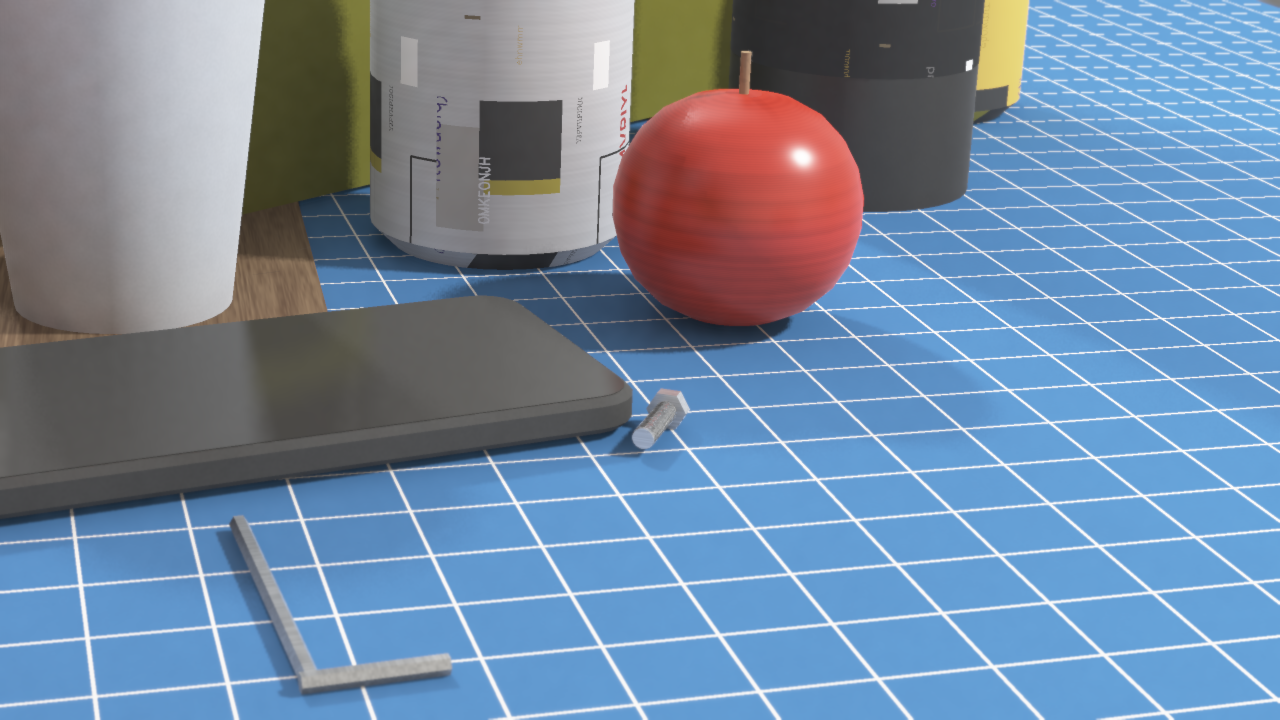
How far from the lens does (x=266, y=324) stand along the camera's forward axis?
49.9 centimetres

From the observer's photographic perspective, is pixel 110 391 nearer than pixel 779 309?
Yes

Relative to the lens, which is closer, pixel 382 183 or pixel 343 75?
pixel 382 183

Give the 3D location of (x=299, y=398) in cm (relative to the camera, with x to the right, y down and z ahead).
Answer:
(-7.1, 0.8, 45.5)

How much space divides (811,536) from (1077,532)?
0.175 feet

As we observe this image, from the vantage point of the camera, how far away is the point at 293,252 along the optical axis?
0.581 m

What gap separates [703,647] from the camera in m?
0.376

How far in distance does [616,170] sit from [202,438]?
18.5cm

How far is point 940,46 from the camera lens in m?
0.639

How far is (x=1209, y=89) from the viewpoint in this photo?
83.5 centimetres

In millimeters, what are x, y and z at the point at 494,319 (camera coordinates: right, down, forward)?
(-34, -9, 509)

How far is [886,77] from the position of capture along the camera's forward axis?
2.084ft

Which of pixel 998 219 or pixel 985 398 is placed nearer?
pixel 985 398

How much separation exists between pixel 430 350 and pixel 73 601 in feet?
0.408

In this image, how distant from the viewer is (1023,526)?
1.415ft

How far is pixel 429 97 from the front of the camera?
562 mm

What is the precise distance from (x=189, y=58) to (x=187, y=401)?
8.7 cm
